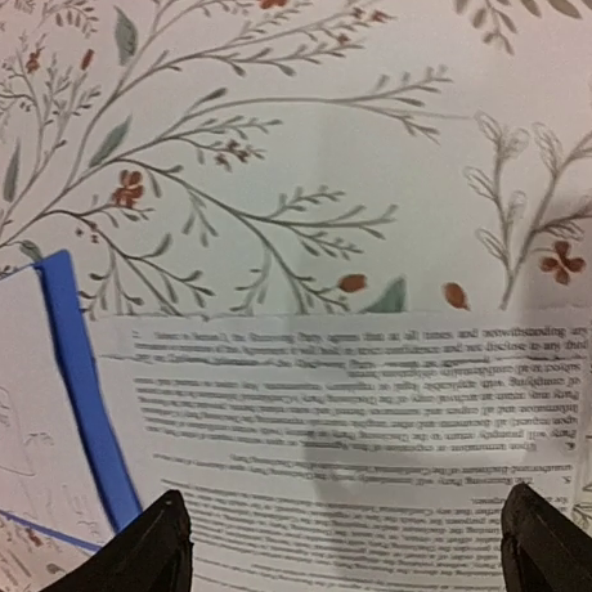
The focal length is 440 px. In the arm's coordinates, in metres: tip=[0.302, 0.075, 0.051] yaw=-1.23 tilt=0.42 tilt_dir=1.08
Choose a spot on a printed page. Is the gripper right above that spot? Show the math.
Printed page: at (345, 454)
Going straight down, the gripper lands at: (385, 433)
Error right in the picture ≈ -0.013 m
Error up in the picture ≈ -0.010 m
Picture right, in the arm's axes = (cos(yaw), sin(yaw)) = (cos(-1.23), sin(-1.23)) = (0.334, -0.942)
Picture up, in the arm's axes = (-sin(yaw), cos(yaw)) = (0.942, 0.334)
Move = error right × picture right + error up × picture up = -0.013 × (0.334, -0.942) + (-0.010) × (0.942, 0.334) = (-0.014, 0.009) m
New position = tip + move = (0.302, 0.075) + (-0.014, 0.009) = (0.288, 0.084) m
Distance to move = √((-0.014)² + 0.009²) = 0.017 m
Lined up (within 0.02 m)? 0.017 < 0.02, so yes
